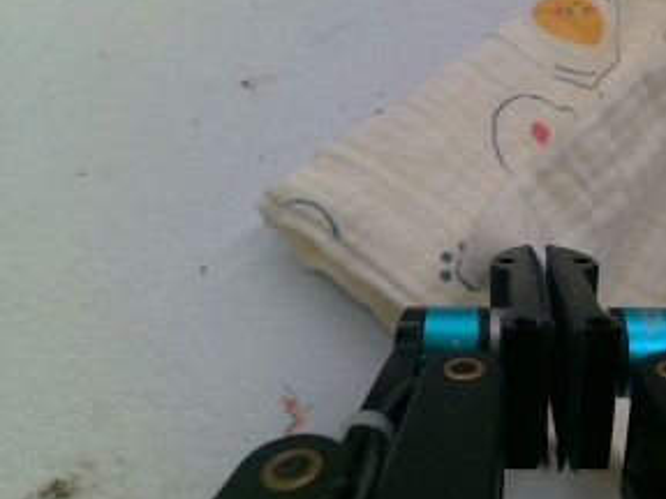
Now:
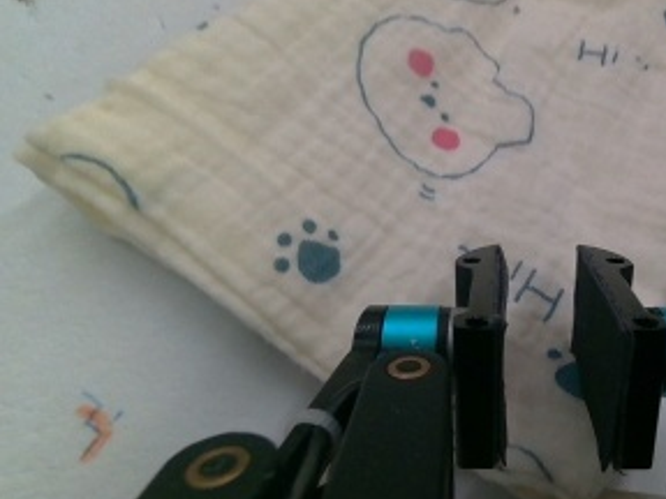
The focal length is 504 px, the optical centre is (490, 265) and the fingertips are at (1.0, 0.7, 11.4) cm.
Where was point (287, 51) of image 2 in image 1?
[441, 122]
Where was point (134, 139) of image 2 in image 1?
[336, 187]
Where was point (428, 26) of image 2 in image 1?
[545, 104]
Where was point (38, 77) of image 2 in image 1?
[254, 143]
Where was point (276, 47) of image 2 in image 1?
[432, 119]
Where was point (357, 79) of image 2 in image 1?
[493, 142]
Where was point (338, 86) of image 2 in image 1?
[479, 147]
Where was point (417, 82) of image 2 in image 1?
[537, 146]
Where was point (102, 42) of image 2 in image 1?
[300, 118]
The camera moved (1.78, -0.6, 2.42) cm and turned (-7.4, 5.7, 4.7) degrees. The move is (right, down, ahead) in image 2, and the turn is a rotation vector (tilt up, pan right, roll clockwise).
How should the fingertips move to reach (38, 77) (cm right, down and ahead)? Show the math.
In image 1: (254, 143)
Lens distortion: small
With the camera's turn undone = (254, 143) rotated by (7.4, -5.7, -4.7) degrees = (165, 87)
Parallax in x = 165 − 38 = 127 px
Pixels from centre = 165 − 490 = -325 px
Depth = (focal length × move right − pixels from centre × move ahead) ÷ parallax = (504 × 1.78 − (-325) × 2.42) ÷ 127 = (897.12 − (-786.5)) ÷ 127 = 1683.62 ÷ 127 = 13.3 cm
Right of the camera ≈ -12.1 cm
Down from the camera ≈ -5.0 cm
Offset = (right, down, depth) − fingertips = (-12.1, -5.0, 13.3) − (1.0, 0.7, 11.4) = (-13.1, -5.7, 1.9) cm
If I closed now, would that point be between the fingertips? no
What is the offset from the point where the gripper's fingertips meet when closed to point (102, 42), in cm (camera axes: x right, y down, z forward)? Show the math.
In image 1: (300, 118)
Lens distortion: small
With the camera's turn undone = (300, 118) rotated by (7.4, -5.7, -4.7) degrees = (214, 55)
Parallax in x = 214 − 102 = 112 px
Pixels from centre = 214 − 490 = -276 px
Depth = (focal length × move right − pixels from centre × move ahead) ÷ parallax = (504 × 1.78 − (-276) × 2.42) ÷ 112 = (897.12 − (-667.92)) ÷ 112 = 1565.04 ÷ 112 = 14.0 cm
Right of the camera = (x − centre x) × depth ÷ focal length = (102 − 490) × 14.0 ÷ 504 = -10.8 cm
Down from the camera = (y − centre y) × depth ÷ focal length = (42 − 265) × 14.0 ÷ 504 = -6.2 cm
Offset = (right, down, depth) − fingertips = (-10.8, -6.2, 14.0) − (1.0, 0.7, 11.4) = (-11.8, -6.9, 2.6) cm
If I closed now, would that point be between the fingertips? no
